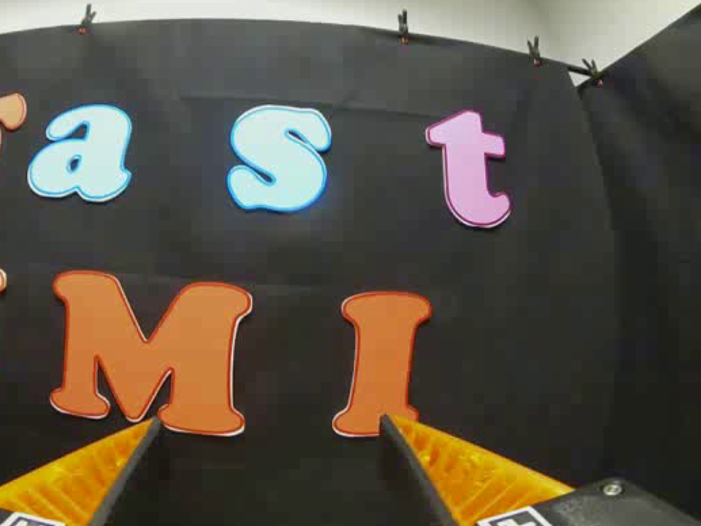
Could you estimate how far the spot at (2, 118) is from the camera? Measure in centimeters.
About 67.9 cm
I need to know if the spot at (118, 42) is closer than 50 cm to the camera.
No
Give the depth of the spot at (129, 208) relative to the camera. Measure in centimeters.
About 70.3 cm
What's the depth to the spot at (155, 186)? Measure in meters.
About 0.722 m
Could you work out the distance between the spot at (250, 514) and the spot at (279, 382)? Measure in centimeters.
About 30.7 cm
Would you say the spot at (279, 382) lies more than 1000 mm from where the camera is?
No
